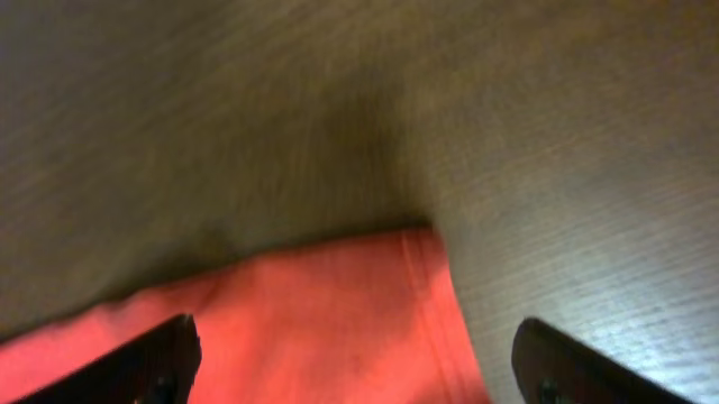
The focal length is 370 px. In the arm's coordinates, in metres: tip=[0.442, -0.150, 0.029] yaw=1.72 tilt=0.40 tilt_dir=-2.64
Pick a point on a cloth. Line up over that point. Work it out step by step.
Cloth: pixel (328, 319)
Spot straight below the gripper: (372, 288)
Offset right in the image ≈ -0.017 m
Offset up in the image ≈ -0.013 m
Image right, in the arm's axes = (cos(yaw), sin(yaw)) = (cos(1.72), sin(1.72)) = (-0.149, 0.989)
Image up, in the arm's axes = (-sin(yaw), cos(yaw)) = (-0.989, -0.149)
Move = offset right × image right + offset up × image up = -0.017 × (-0.149, 0.989) + (-0.013) × (-0.989, -0.149) = (0.015, -0.015) m
New position = tip + move = (0.442, -0.150) + (0.015, -0.015) = (0.457, -0.165) m
Distance to move = √(0.015² + (-0.015)²) = 0.021 m
Lined up already (within 0.02 m)? 0.021 ≥ 0.02, so no
